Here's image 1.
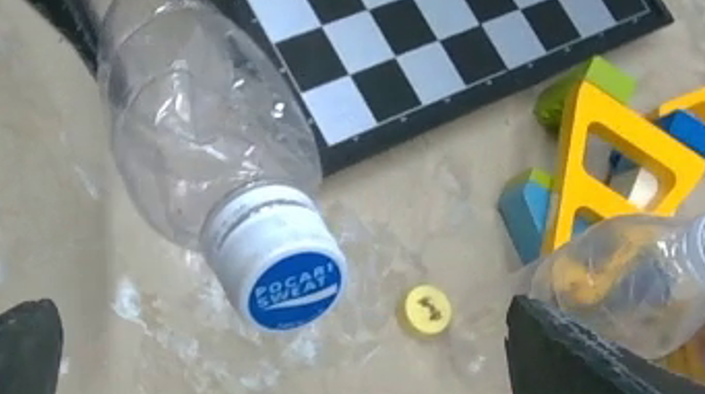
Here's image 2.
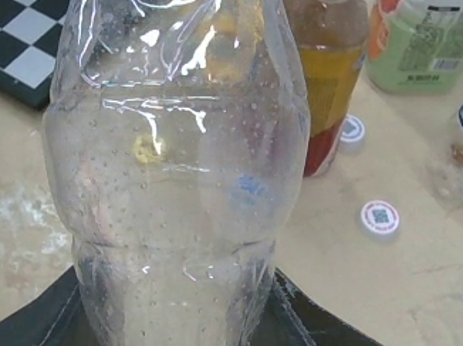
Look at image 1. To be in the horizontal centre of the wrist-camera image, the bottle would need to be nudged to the right.
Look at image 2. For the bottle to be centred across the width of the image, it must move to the left.
